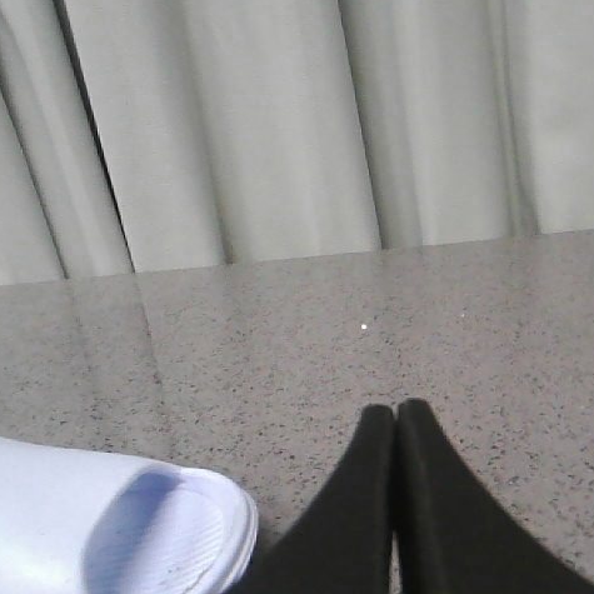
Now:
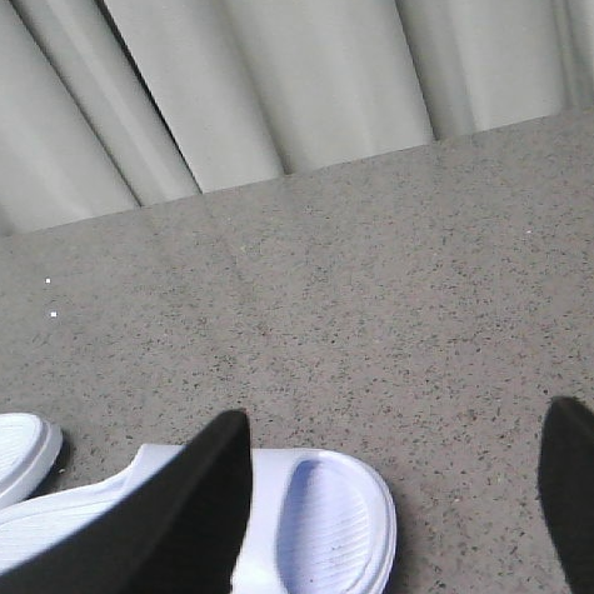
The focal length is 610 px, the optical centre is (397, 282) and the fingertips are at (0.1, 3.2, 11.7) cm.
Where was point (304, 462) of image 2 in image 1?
[156, 475]
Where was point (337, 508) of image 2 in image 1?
[188, 530]
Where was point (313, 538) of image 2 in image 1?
[150, 562]
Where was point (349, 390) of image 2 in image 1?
[239, 433]
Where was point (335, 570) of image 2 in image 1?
[164, 591]
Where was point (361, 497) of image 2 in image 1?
[220, 513]
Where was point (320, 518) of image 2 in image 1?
[166, 541]
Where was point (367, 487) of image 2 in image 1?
[229, 500]
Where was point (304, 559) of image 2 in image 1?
[131, 584]
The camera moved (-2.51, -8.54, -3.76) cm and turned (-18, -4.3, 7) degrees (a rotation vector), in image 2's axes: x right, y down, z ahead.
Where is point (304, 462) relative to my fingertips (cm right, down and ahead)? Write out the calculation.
Same point in image 1: (156, 475)
Lens distortion: small
Without the rotation = (156, 475) rotated by (18, 4.3, -7) degrees = (231, 298)
Shift in y = 298 − 462 = -164 px
Pixels from centre = 298 − 282 = 16 px
Depth = (focal length × move down − pixels from centre × move ahead) ÷ shift = (610 × (-8.54) − 16 × (-3.76)) ÷ (-164) = (-5209.4 − (-60.16)) ÷ (-164) = -5149.24 ÷ (-164) = 31.4 cm
Right of the camera = (x − centre x) × depth ÷ focal length = (304 − 397) × 31.4 ÷ 610 = -4.8 cm
Down from the camera = (y − centre y) × depth ÷ focal length = (462 − 282) × 31.4 ÷ 610 = 9.3 cm
Offset = (right, down, depth) − fingertips = (-4.8, 9.3, 31.4) − (0.1, 3.2, 11.7) = (-4.9, 6.1, 19.7) cm
Between the fingers? no
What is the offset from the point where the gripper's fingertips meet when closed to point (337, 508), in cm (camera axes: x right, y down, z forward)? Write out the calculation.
Same point in image 1: (188, 530)
Lens distortion: small
Without the rotation = (188, 530) rotated by (18, 4.3, -7) degrees = (269, 342)
Shift in y = 342 − 508 = -166 px
Pixels from centre = 342 − 282 = 60 px
Depth = (focal length × move down − pixels from centre × move ahead) ÷ shift = (610 × (-8.54) − 60 × (-3.76)) ÷ (-166) = (-5209.4 − (-225.6)) ÷ (-166) = -4983.8 ÷ (-166) = 30.0 cm
Right of the camera = (x − centre x) × depth ÷ focal length = (337 − 397) × 30.0 ÷ 610 = -3.0 cm
Down from the camera = (y − centre y) × depth ÷ focal length = (508 − 282) × 30.0 ÷ 610 = 11.1 cm
Offset = (right, down, depth) − fingertips = (-3.0, 11.1, 30.0) − (0.1, 3.2, 11.7) = (-3.1, 7.9, 18.3) cm
Between the fingers? no
